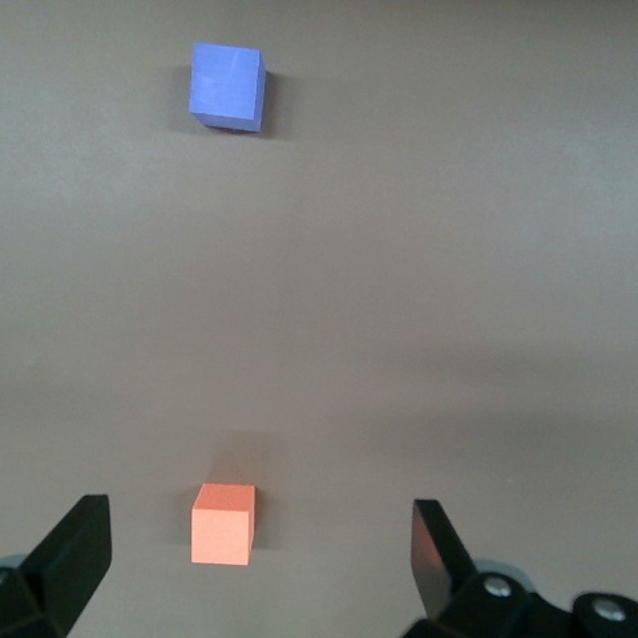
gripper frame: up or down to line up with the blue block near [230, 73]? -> Up.
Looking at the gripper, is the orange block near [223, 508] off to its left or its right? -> Left.
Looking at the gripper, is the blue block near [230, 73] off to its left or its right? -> Left.
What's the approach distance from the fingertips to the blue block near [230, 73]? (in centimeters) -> 31.8 cm.
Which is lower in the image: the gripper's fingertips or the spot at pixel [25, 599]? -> The spot at pixel [25, 599].
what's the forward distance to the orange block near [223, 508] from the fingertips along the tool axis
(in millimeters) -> 354 mm.
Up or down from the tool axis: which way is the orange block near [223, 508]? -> Down.
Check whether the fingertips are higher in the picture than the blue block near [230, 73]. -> No.
